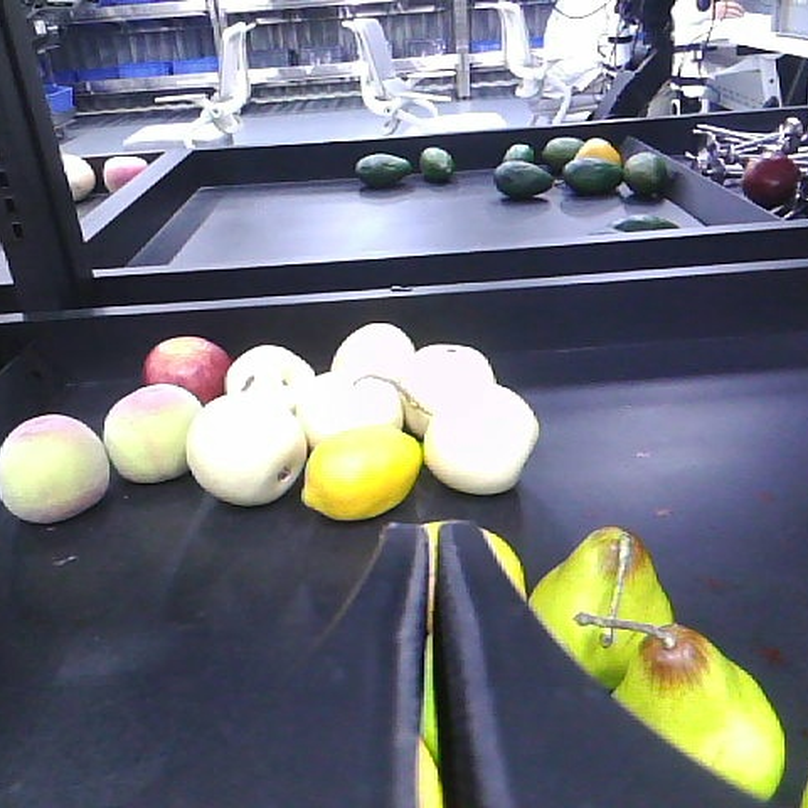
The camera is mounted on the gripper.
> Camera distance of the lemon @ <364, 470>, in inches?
22.7 in
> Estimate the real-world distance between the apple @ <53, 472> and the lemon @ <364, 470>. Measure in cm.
22.7 cm
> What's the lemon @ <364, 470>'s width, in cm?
8.1 cm
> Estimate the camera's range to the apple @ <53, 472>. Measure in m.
0.603 m
